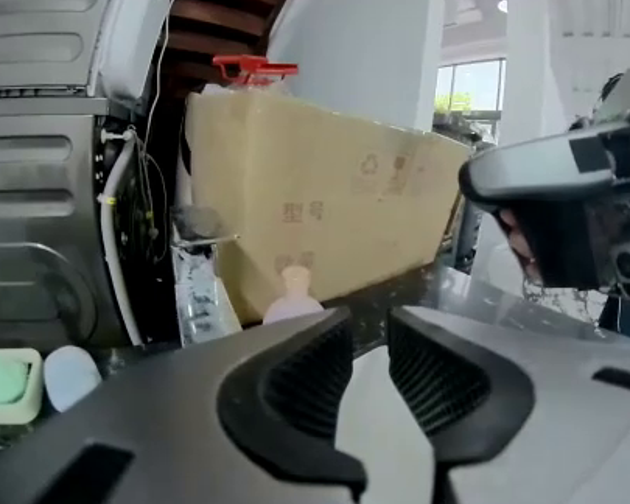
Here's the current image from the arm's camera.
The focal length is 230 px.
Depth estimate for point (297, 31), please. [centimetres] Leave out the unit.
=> 117.1
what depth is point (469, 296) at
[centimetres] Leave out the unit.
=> 41.7
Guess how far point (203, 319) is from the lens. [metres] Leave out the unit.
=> 0.174
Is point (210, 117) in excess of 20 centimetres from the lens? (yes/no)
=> Yes.
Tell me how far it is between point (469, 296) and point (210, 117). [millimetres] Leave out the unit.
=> 556
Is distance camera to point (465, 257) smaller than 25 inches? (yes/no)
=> No.
